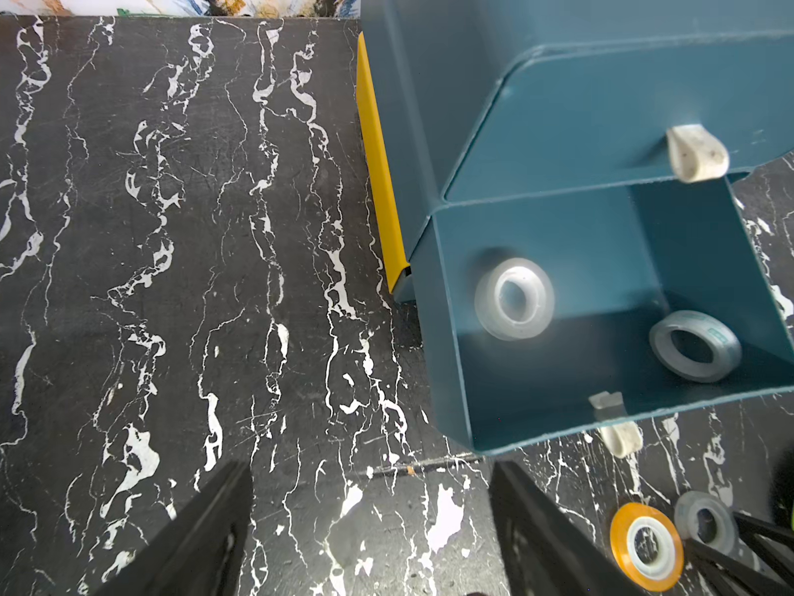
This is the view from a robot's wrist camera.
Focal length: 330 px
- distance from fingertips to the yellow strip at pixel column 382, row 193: 20.6 centimeters
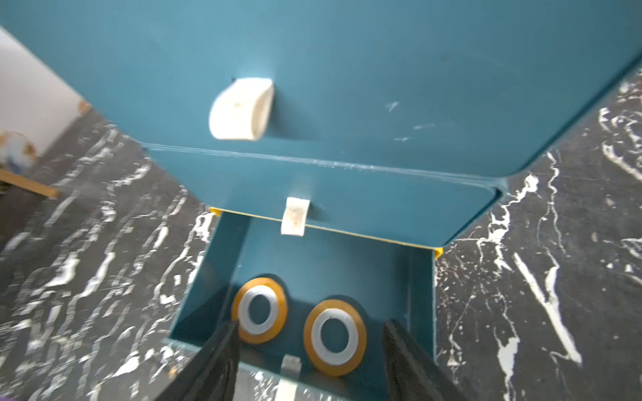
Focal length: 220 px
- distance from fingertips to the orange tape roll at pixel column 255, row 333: 14.6 centimeters
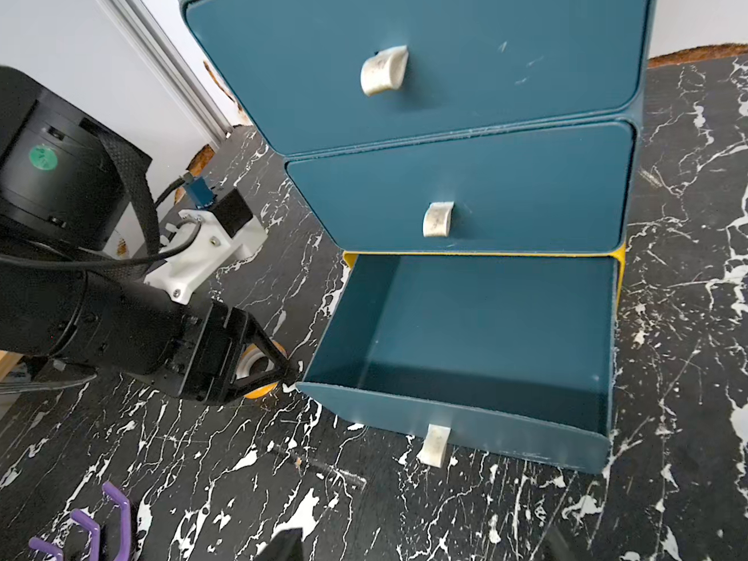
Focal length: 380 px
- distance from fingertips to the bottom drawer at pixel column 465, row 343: 20.7 centimeters
